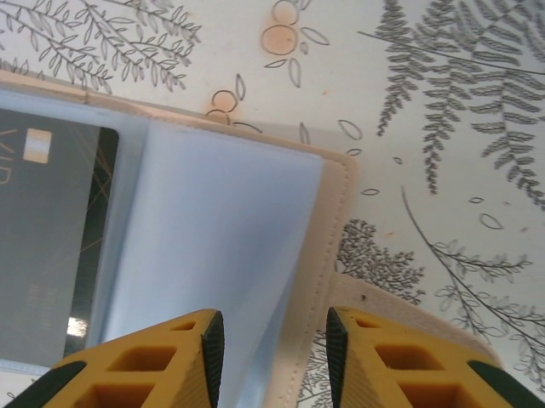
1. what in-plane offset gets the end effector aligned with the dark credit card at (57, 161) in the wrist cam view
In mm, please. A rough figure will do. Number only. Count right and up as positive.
[-74, 35]
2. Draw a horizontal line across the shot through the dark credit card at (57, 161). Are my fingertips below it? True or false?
true
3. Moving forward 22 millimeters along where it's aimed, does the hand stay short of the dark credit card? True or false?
true
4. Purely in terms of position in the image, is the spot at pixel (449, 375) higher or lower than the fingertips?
lower
